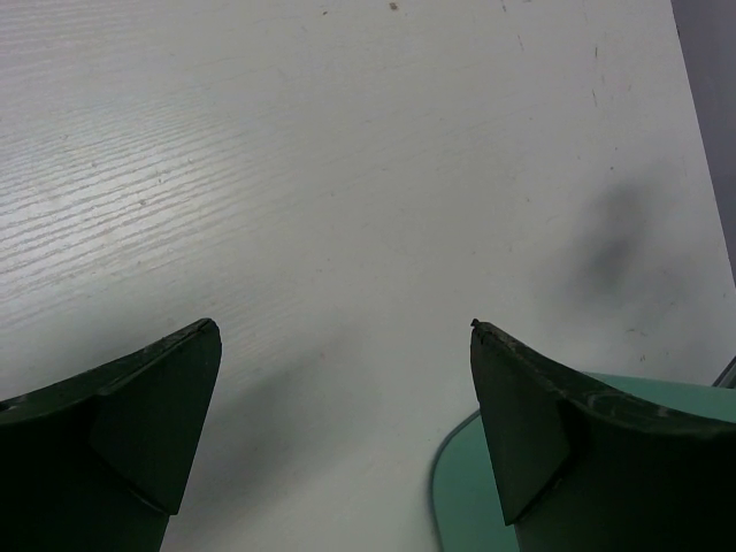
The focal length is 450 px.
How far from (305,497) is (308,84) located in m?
0.25

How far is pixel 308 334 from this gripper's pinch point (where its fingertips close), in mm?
126

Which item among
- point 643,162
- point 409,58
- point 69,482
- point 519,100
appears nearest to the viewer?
point 69,482

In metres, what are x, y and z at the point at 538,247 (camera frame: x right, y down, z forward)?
(0.151, -0.027, 0.378)

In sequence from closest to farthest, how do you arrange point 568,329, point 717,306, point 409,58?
point 409,58 < point 568,329 < point 717,306

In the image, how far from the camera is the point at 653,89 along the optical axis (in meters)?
0.47

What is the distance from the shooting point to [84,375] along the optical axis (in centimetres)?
9.6

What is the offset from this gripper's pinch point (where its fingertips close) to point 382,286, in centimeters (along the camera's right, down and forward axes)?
(2.1, -1.2, 14.9)

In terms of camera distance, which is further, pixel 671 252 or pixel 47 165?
pixel 671 252

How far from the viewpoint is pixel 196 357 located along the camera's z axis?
0.13m

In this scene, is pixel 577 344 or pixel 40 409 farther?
pixel 577 344

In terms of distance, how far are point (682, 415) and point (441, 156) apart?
275mm

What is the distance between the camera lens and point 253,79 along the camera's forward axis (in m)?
0.25

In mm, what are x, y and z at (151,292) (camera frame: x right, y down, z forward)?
(-105, 6, 228)

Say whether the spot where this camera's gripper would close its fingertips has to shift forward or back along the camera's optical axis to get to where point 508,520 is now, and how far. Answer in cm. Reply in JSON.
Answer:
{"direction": "back", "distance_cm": 4.0}

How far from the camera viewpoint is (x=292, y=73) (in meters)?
0.27

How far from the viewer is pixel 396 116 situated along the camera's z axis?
305 mm

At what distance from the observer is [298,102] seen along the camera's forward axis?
0.27 metres

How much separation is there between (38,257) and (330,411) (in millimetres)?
175

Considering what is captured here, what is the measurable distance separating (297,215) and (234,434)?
0.13 meters

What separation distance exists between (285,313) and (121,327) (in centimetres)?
8.6

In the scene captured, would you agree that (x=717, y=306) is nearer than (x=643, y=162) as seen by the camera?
No

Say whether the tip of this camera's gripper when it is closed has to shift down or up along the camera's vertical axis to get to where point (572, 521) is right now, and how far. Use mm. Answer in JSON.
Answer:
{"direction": "down", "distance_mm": 25}

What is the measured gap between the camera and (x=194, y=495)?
238 millimetres

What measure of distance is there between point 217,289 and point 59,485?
177 millimetres

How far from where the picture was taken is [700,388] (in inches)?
10.30

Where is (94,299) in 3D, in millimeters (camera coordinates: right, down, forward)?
(-127, 9, 215)
